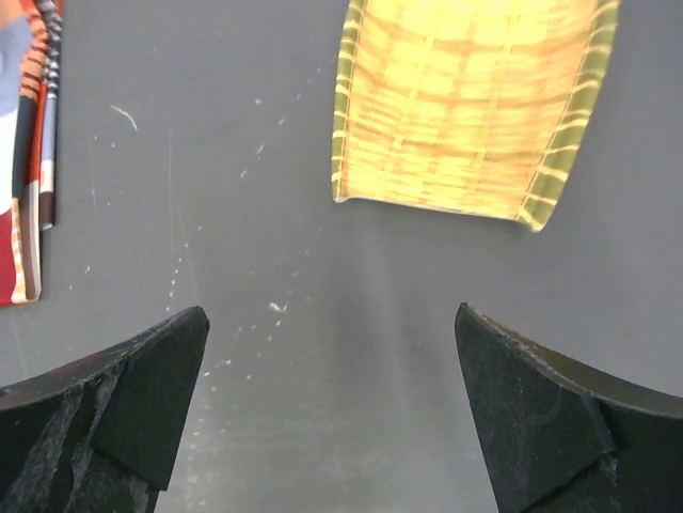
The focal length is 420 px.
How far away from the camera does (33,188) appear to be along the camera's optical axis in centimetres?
34.1

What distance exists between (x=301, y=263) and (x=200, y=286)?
7.7 centimetres

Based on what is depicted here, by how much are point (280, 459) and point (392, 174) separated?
19.2 cm

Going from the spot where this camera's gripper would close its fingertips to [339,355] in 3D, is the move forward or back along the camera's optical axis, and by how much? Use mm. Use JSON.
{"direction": "forward", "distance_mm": 120}

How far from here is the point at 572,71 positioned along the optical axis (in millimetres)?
254

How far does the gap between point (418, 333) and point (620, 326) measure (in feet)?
0.379

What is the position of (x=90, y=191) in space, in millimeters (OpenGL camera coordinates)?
(-207, 56, -342)

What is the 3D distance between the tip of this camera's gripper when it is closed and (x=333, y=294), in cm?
13.0

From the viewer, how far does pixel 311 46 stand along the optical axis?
33.2cm

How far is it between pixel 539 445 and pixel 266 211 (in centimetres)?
24.8

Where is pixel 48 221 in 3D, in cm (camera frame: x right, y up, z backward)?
(-23.8, 3.1, -33.6)

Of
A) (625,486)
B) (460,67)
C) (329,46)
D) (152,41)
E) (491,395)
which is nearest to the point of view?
(625,486)

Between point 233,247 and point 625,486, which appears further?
point 233,247

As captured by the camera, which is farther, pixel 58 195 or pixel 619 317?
pixel 58 195

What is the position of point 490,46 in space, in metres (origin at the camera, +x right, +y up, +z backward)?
(0.104, 0.149, -0.289)

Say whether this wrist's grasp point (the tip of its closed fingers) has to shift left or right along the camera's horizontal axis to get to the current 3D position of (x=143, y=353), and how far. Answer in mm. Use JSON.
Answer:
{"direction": "left", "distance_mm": 44}

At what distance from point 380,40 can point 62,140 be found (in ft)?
0.932

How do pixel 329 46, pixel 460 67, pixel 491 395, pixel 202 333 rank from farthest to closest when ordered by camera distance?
pixel 329 46 → pixel 460 67 → pixel 202 333 → pixel 491 395

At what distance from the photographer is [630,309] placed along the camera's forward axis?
241 mm

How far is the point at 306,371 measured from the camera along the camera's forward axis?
0.887ft

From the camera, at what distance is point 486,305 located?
0.258 meters

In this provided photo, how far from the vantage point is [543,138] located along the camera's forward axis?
0.248 m

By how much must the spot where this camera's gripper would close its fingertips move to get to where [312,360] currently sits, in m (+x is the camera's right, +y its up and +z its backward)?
(-0.015, -0.045, -0.123)

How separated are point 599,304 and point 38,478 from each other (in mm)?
269

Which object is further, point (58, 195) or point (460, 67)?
point (58, 195)

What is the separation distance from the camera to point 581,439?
0.245 feet

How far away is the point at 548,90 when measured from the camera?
0.260 metres
